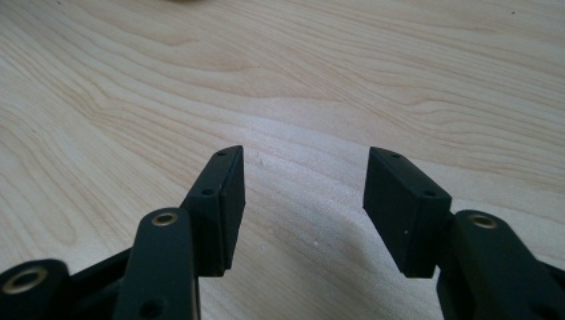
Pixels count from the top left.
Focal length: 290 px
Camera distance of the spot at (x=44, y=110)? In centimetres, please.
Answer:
17.6 cm.
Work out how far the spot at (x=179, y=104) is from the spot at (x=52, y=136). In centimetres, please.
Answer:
7.4 cm.
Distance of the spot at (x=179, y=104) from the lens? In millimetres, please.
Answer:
168 mm.
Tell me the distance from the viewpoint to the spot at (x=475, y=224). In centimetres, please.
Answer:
6.5 cm.
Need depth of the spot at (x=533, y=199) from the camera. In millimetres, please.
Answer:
123 mm.
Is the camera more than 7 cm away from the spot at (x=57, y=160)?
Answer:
Yes.
